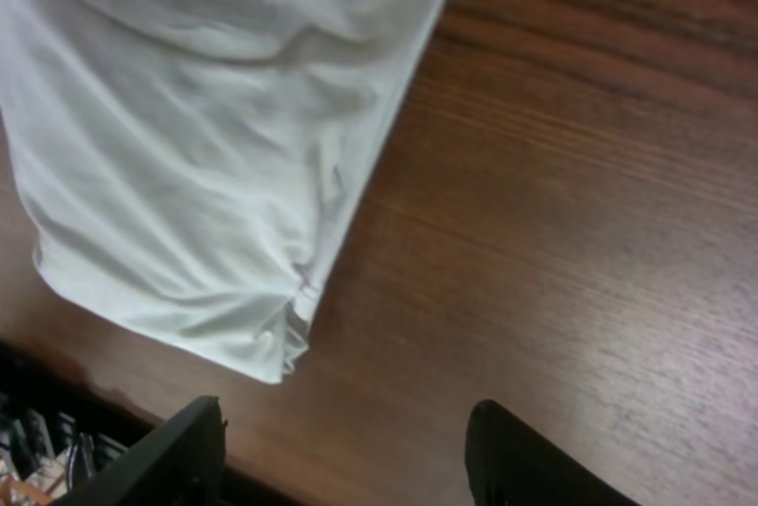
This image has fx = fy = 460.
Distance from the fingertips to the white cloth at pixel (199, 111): 15.9 centimeters.
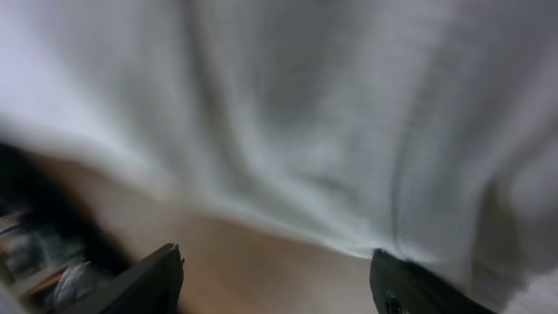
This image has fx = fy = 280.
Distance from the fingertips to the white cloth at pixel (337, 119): 5.1 centimeters.
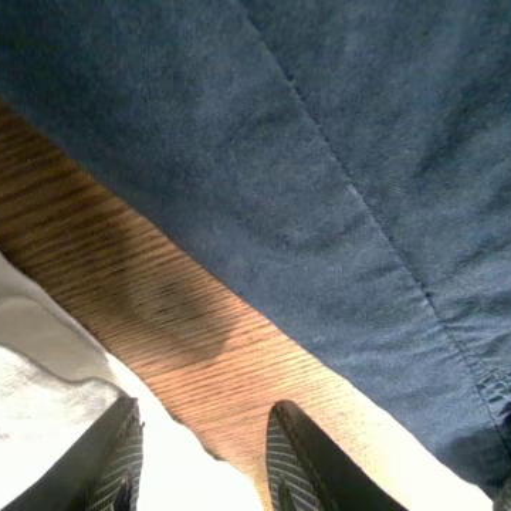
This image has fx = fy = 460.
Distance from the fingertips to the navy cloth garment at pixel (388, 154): 6.3 centimeters.
